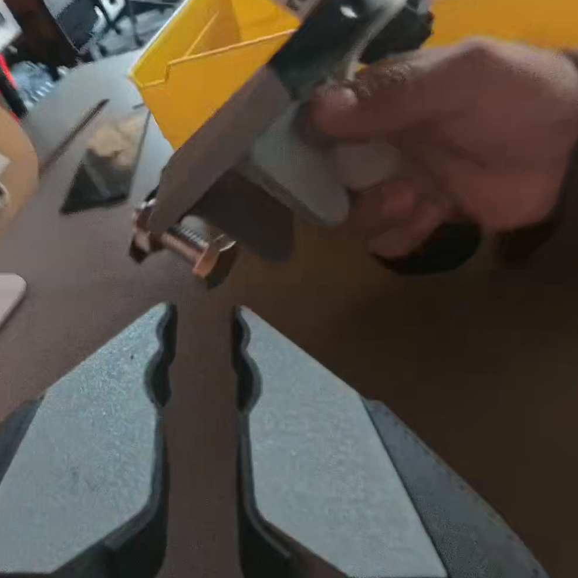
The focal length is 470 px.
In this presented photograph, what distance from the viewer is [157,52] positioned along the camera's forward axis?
0.357 m

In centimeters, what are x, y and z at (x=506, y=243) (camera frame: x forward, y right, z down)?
(27.7, 10.7, -2.0)

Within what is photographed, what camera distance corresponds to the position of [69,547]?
0.058 m

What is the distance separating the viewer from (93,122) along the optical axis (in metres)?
0.585

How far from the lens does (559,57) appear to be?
0.703 feet

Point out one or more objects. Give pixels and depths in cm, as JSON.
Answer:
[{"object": "bolt", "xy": [191, 243], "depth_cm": 15.5}, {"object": "small yellow bin", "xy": [209, 57], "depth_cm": 31.0}, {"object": "dark table", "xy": [435, 399], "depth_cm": 22.5}, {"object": "nut", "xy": [144, 229], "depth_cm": 15.6}]

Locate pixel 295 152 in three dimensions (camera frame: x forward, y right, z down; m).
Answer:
(0.179, -0.001, -0.047)

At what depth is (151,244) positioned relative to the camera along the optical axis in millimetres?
157

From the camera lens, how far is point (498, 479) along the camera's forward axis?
0.640 ft

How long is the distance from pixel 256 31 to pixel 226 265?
1.327 ft

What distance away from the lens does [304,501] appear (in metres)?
0.072

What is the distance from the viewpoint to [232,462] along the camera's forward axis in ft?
0.715
